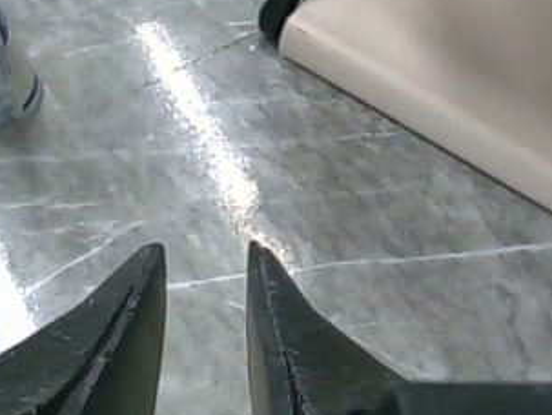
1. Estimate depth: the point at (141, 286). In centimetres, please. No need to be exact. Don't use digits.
twelve centimetres
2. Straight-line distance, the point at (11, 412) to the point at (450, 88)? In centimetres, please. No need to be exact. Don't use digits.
thirty-seven centimetres
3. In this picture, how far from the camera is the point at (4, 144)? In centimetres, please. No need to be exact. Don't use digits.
forty-one centimetres
